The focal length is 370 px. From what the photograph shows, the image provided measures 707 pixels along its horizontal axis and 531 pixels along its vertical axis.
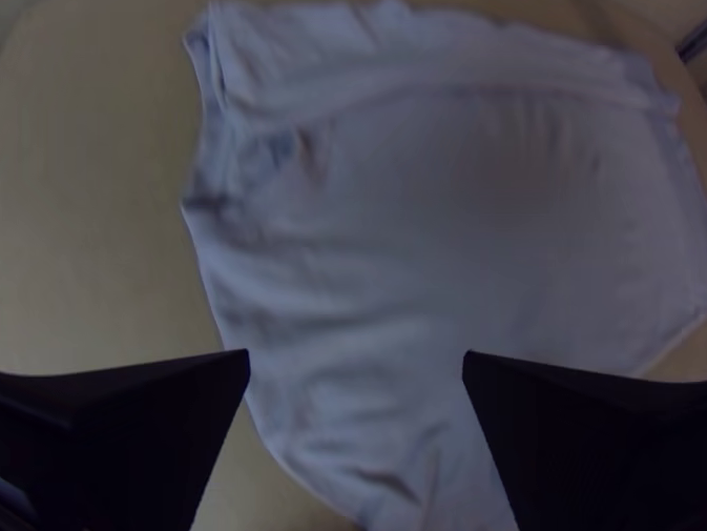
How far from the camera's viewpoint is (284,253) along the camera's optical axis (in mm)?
223

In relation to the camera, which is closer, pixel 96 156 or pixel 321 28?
pixel 96 156

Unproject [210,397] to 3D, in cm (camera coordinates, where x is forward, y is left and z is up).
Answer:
(8.0, 3.5, -3.3)

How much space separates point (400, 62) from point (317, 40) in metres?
0.071

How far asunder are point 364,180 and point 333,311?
0.090m

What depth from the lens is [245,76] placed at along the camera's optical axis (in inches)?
9.26

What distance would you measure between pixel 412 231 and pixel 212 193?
135 mm

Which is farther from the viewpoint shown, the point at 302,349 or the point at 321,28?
the point at 321,28

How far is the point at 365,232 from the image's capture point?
0.770ft

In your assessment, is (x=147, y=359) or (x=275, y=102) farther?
(x=275, y=102)

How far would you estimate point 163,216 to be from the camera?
8.46 inches

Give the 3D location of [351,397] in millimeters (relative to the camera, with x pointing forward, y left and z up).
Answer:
(210, 1, -80)

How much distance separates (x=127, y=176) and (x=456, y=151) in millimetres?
243

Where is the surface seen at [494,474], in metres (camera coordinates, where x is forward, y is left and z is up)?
(0.215, -0.101, -0.150)

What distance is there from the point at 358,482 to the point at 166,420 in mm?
179

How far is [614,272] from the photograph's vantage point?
268 millimetres

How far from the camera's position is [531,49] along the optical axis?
0.309 meters

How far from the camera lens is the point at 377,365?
8.56 inches

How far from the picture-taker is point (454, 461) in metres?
0.213

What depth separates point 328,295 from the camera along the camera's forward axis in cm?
22.2

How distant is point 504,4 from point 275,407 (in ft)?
1.594
